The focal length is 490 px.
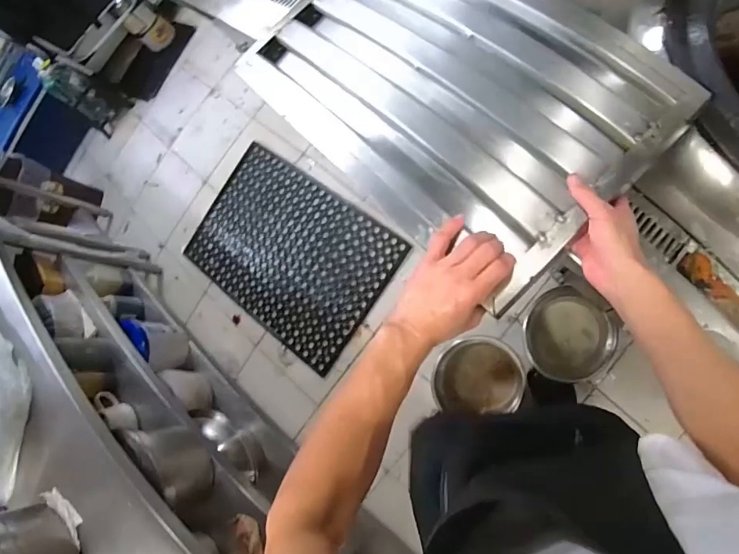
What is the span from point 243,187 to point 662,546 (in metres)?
1.784

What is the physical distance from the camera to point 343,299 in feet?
5.136

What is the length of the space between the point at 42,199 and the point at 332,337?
152.6 cm

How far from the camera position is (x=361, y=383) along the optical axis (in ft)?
1.515

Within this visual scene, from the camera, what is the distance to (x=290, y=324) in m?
1.605

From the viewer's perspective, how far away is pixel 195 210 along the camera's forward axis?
6.071 ft

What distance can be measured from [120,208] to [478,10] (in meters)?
1.989

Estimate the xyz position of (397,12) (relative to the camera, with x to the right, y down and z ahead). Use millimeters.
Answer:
(30, -422, 688)

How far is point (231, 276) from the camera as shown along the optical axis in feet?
5.707

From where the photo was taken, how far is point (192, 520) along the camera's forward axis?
0.956 meters

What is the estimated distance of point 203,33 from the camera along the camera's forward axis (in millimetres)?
2057

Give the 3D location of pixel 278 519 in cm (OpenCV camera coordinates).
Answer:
(-8.3, 20.3, 37.2)

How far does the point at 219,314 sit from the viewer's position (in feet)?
5.667

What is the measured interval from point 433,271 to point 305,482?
0.828 ft

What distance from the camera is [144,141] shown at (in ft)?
6.853

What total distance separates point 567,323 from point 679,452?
966 millimetres

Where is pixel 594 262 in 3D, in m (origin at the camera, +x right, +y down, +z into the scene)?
(0.231, -0.019, 0.465)

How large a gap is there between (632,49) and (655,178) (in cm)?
19.4
